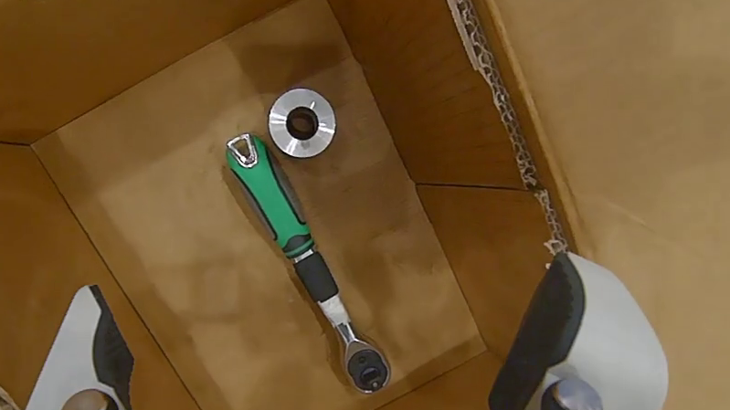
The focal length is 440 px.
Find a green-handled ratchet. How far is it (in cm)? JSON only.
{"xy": [274, 200], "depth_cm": 29.0}
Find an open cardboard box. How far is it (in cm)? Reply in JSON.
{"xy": [180, 5], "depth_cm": 22.0}
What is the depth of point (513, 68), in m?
0.156
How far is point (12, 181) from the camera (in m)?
0.247
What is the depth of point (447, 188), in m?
0.265
